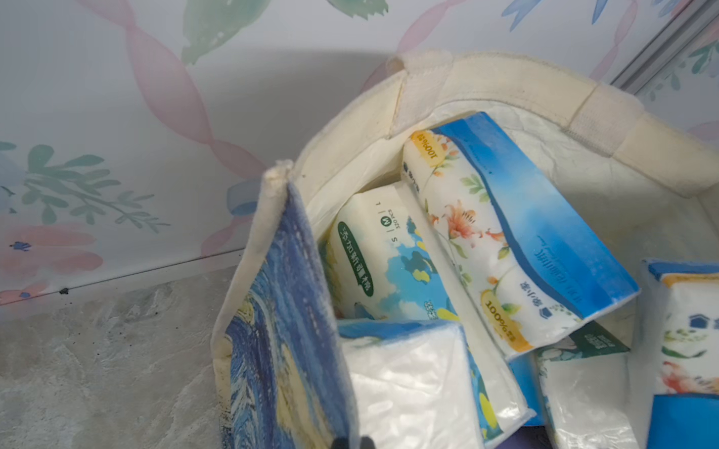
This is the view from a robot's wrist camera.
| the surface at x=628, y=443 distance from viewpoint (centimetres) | 18.6 |
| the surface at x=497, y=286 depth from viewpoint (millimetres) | 174 |
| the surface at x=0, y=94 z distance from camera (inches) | 8.0 |
